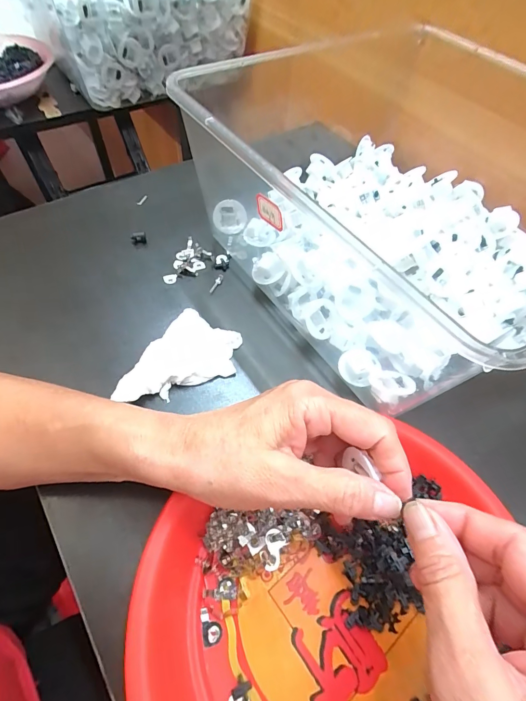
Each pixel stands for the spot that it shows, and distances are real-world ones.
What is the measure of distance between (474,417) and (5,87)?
27.25 inches

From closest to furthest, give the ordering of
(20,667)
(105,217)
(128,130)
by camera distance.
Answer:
(20,667) → (105,217) → (128,130)

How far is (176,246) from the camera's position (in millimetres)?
370

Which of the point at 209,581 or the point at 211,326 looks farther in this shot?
the point at 211,326

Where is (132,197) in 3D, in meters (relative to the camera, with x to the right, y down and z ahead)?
(-0.151, -0.177, 0.404)

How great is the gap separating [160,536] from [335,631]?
0.377ft

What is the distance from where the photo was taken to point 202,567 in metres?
0.216

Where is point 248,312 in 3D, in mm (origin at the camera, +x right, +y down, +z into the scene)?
(-14, -36, 335)

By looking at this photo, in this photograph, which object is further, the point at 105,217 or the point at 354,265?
the point at 105,217

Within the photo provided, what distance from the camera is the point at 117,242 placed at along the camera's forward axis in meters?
0.368

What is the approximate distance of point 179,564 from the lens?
0.212 metres

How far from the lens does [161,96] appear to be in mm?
543

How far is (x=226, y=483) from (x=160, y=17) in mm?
583

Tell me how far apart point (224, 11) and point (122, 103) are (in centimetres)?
19.4

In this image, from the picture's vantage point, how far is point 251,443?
0.172 meters

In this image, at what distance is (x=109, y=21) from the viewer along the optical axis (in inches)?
17.16

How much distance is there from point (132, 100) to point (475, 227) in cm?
50.4

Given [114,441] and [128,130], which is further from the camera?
[128,130]

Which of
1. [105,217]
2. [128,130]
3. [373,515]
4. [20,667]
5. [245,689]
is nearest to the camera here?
[373,515]

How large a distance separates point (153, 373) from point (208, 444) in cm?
11.7

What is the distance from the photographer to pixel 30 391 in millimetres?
221

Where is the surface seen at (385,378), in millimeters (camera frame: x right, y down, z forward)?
(95, 22, 278)

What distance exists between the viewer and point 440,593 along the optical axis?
0.134 m
